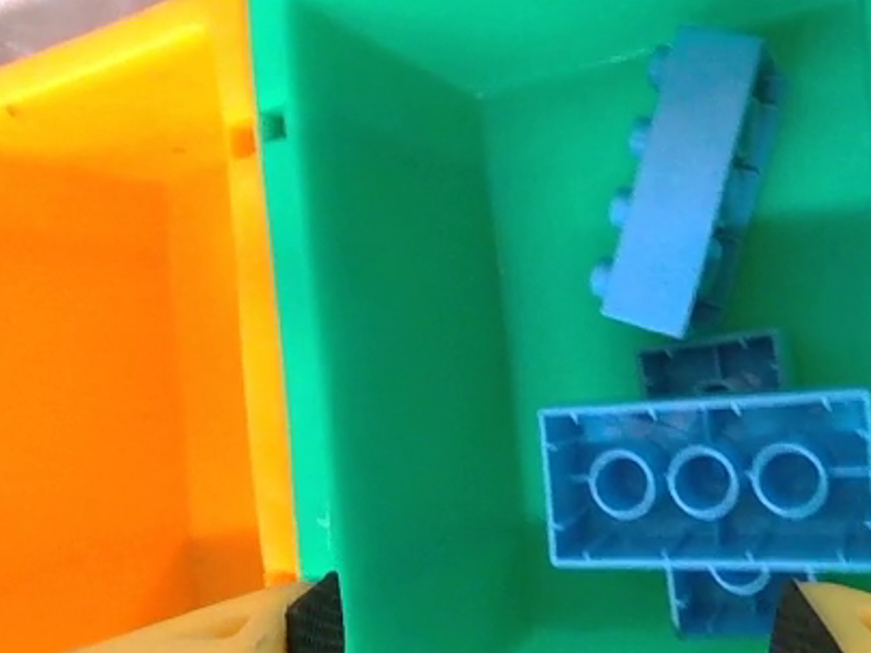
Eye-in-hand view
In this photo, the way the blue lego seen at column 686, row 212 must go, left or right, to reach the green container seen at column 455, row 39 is left.
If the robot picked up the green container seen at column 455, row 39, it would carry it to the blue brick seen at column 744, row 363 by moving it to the right in the frame.
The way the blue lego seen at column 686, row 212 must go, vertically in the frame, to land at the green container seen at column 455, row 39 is up.
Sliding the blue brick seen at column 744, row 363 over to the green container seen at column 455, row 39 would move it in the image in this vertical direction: up.
